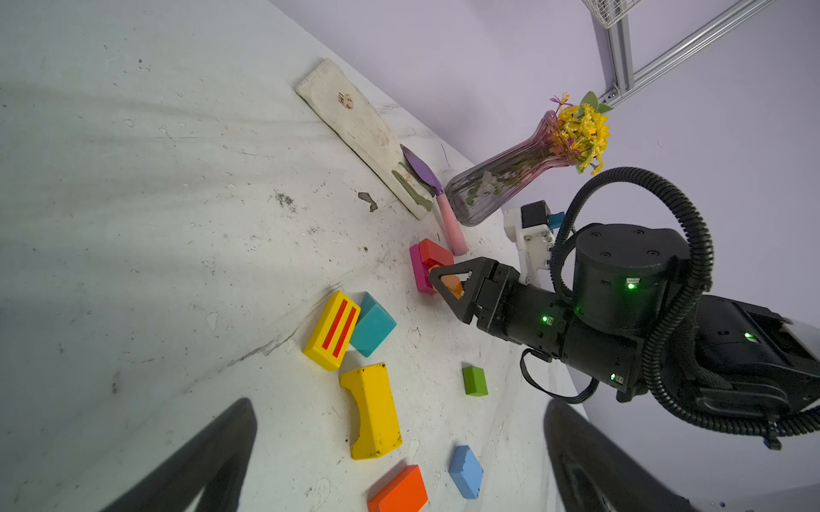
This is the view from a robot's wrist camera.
<question>If the striped block at (326, 349) got shoved away from the green block at (474, 374), would it move to the right from the camera's view?</question>
<answer>No</answer>
<question>A rope from the camera is just long enough to reach the thick pink handle. Would it reach the striped block at (326, 349) too?</question>
<answer>Yes</answer>
<question>Reading the picture like a line of English text, which of the green block at (474, 374) or the striped block at (326, 349) would you reach last?</question>
<answer>The green block</answer>
<question>If a robot cleared objects in order of distance from the camera, farthest first, would the green block at (474, 374) be cleared before the red block at (402, 496)?</question>
<answer>Yes</answer>
